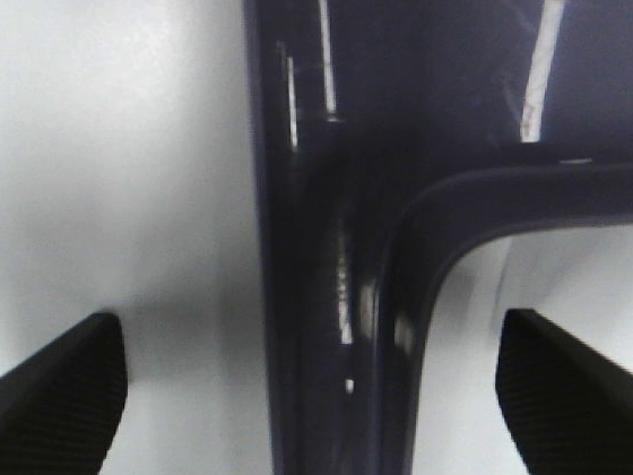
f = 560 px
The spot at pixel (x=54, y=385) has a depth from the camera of 9.1 cm.
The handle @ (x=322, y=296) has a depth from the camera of 12.3 cm.
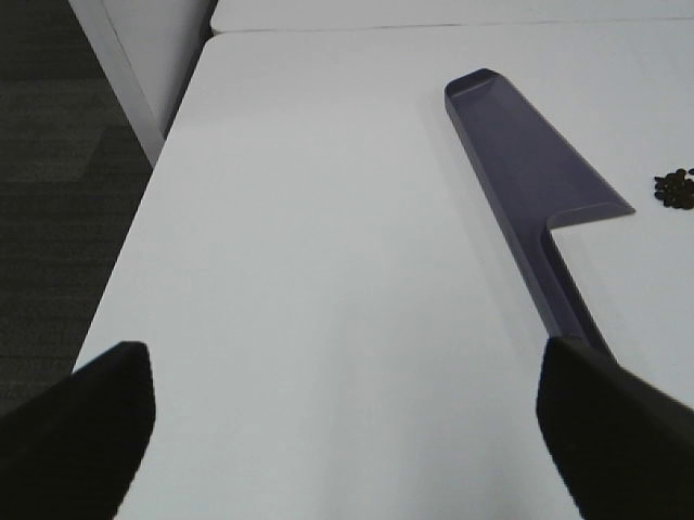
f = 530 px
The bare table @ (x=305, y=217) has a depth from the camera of 46.8 cm.
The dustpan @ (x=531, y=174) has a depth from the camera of 47.8 cm.
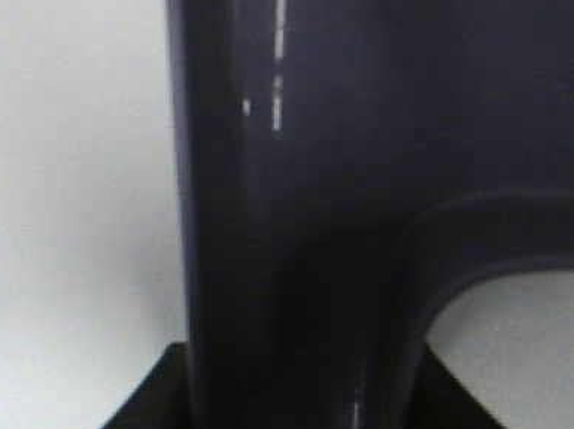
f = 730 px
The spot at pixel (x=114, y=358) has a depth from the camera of 14.1 cm.
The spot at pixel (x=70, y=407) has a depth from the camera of 14.7 cm.
